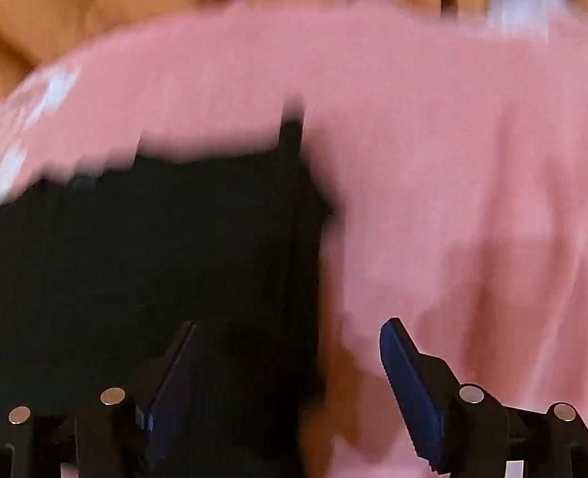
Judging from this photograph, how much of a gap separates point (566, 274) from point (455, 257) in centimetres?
7.4

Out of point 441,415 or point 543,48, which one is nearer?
point 441,415

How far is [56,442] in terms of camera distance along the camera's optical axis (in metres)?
0.056

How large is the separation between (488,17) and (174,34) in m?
0.372

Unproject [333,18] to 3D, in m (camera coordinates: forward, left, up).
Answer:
(0.305, -0.041, 0.233)

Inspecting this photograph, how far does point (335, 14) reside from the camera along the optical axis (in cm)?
30.8

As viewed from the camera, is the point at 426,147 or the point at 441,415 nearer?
the point at 441,415

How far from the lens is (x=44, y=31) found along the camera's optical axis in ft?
1.103

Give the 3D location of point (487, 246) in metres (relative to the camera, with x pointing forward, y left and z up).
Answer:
(0.180, -0.114, -0.004)

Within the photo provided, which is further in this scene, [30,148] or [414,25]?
[30,148]

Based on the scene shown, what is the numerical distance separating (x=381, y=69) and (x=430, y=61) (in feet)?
0.148

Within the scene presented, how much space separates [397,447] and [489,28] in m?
0.371

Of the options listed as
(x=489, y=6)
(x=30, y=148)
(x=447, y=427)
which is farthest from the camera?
(x=30, y=148)

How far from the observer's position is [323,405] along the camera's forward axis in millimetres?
165

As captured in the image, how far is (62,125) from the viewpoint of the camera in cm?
35.3

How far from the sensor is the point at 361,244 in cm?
20.2

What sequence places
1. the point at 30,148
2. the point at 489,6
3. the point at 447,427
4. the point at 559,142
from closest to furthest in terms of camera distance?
the point at 447,427 → the point at 559,142 → the point at 489,6 → the point at 30,148

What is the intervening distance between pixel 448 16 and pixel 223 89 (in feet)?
0.808

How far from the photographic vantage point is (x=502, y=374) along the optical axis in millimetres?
146

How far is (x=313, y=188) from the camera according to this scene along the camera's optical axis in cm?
21.7

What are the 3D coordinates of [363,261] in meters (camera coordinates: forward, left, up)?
(0.198, -0.040, -0.013)

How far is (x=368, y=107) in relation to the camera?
24.1cm

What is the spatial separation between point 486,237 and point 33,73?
0.688 metres
